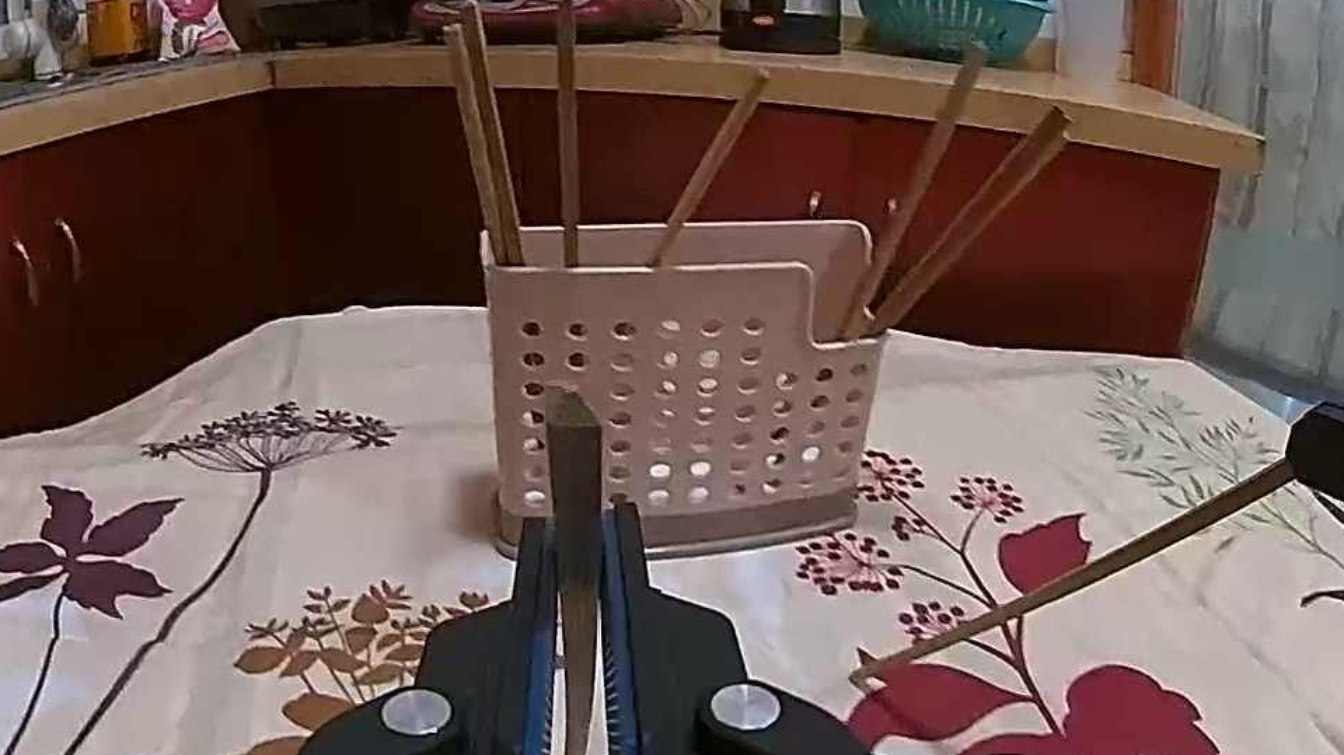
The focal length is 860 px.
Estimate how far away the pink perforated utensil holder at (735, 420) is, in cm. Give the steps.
True size ≈ 18.0 cm
Edge pixels: (494, 392), (877, 383)
Size in pixels = √((877 − 494)² + (392 − 383)²) = 383 px
Depth = focal length × true size / size in pixels = 860 × 18.0 / 383 = 40.4 cm
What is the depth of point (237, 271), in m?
1.037
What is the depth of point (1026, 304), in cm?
77.8
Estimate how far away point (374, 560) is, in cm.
39.9
